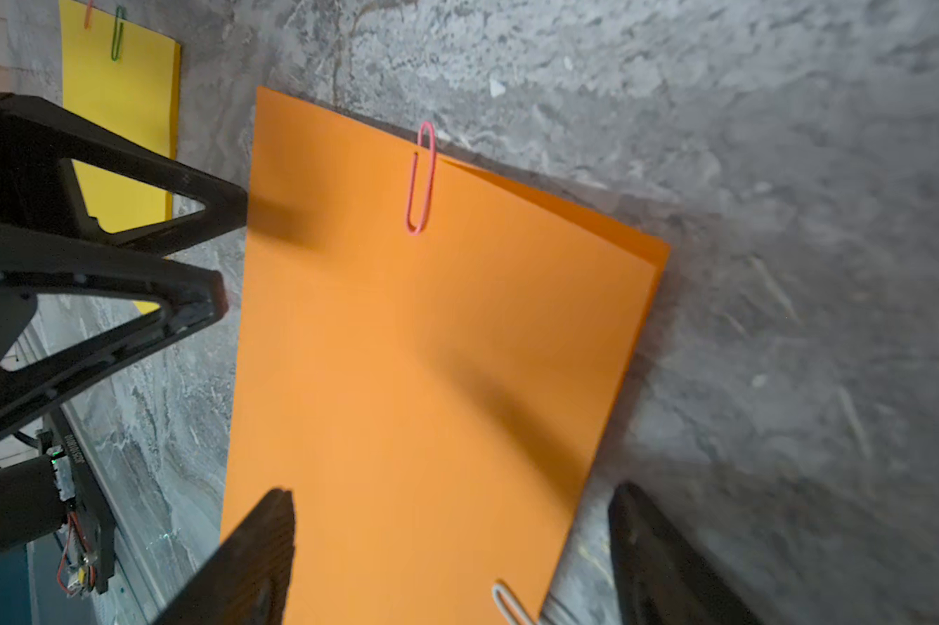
To center the green paperclip at pixel [119, 14] on the tool axis, the gripper moves 8 inches to the left and 3 inches up.
The depth of the red paperclip at pixel [415, 230] is 5 inches.
Along the tool axis, the green paperclip at pixel [119, 14] sits beyond the tool tip by 9 inches.
Measured from the camera, the white clip at pixel [504, 596] is 5 inches away.
